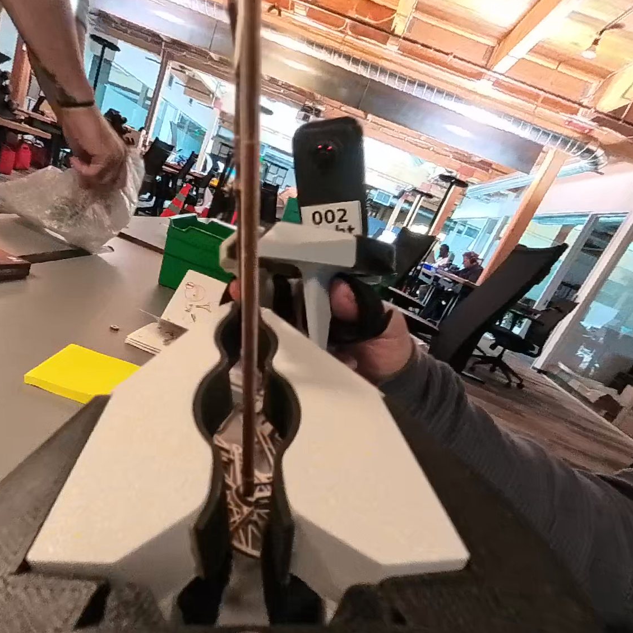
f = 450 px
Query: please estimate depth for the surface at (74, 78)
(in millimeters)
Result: 555 millimeters
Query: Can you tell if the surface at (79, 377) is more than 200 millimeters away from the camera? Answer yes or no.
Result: yes
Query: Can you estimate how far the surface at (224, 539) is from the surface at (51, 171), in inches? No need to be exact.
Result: 27 inches
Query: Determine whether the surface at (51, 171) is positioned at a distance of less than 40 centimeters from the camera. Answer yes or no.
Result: no
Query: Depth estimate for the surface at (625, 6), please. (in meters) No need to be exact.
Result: 4.67 meters
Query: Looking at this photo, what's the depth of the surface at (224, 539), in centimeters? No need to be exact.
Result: 21 centimeters
